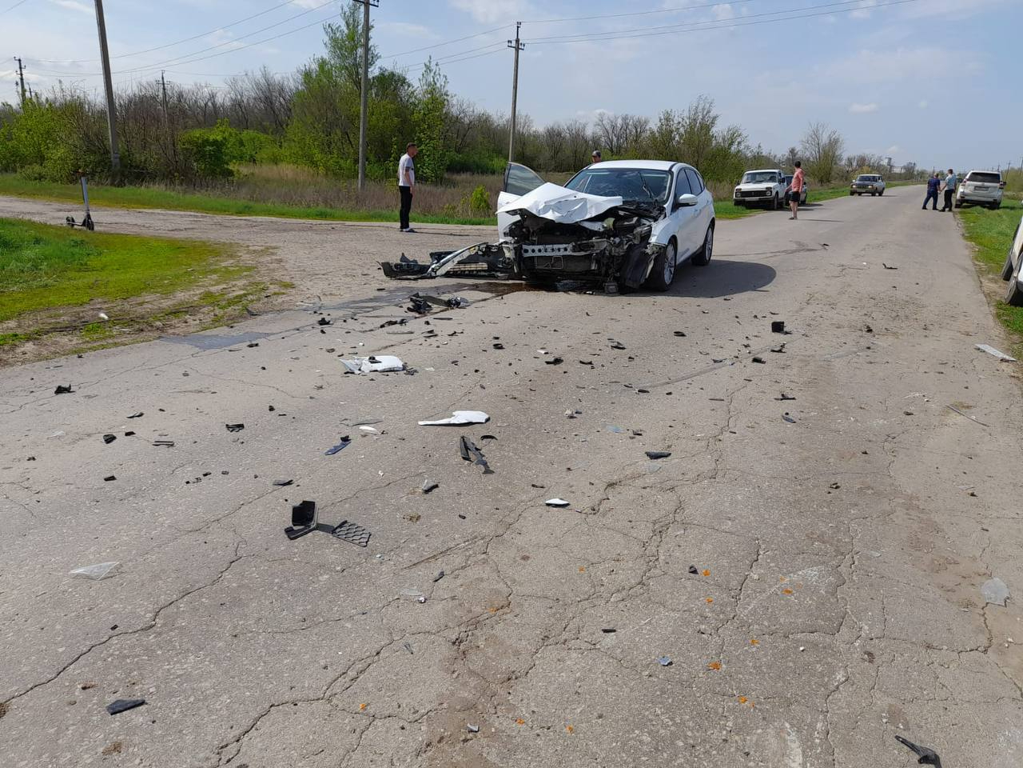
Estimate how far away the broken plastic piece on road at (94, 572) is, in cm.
330.0
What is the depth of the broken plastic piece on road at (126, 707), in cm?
251.4
